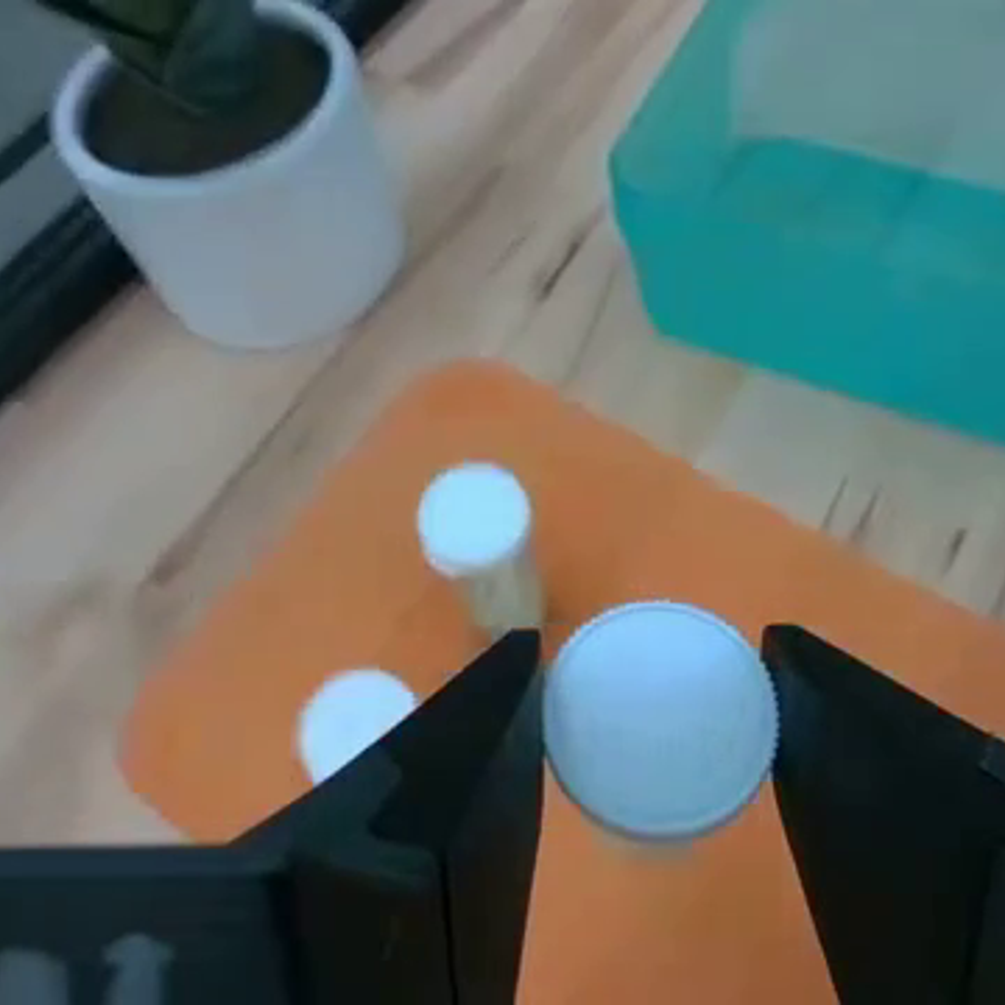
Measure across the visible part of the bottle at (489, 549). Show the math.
Actual size ~ 2.5 cm
Edge pixels: (424, 558), (529, 544)
Size in pixels = sqrt((529 - 424)**2 + (558 - 544)**2) = 106 px
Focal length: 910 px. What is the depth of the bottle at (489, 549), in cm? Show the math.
Distance = focal length * actual size / size in pixels = 910 * 2.5 / 106 = 21.5 cm
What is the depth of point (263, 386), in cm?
31.9
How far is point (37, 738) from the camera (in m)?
0.264
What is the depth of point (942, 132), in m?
0.325
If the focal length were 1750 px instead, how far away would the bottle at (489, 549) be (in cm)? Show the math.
Distance = focal length * actual size / size in pixels = 1750 * 2.5 / 106 = 41.3 cm
